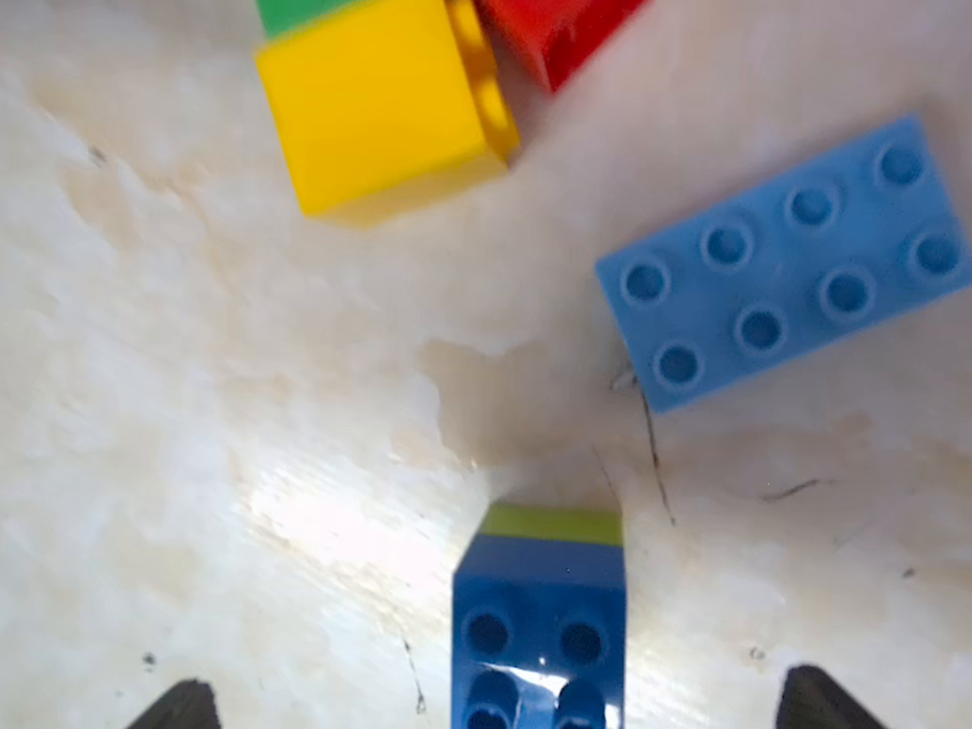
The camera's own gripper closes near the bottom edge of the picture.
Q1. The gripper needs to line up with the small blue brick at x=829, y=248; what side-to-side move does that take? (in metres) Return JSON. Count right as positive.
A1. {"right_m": 0.062}

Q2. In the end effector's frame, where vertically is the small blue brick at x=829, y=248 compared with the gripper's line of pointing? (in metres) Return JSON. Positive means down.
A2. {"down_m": -0.048}

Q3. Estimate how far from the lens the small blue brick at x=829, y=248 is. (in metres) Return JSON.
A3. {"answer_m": 0.123}

